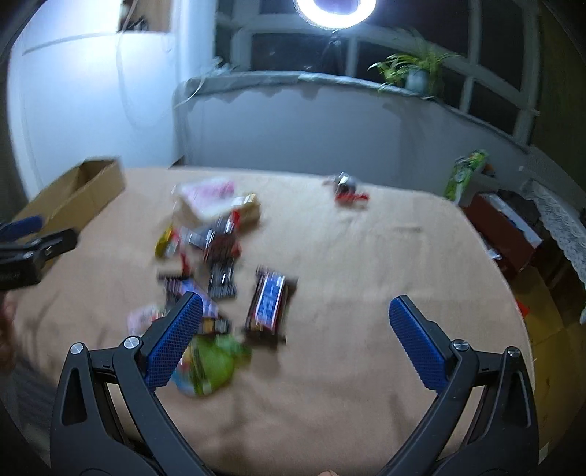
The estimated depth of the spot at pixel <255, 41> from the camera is 107.9 centimeters.
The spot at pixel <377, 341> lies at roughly 17.1 centimeters from the camera.
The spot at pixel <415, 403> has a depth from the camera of 12.3 centimeters.
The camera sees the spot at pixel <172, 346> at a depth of 7.3 centimeters.
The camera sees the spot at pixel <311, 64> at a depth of 115.9 centimeters.
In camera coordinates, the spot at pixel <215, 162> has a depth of 84.0 centimeters.
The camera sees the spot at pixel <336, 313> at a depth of 19.6 centimeters.
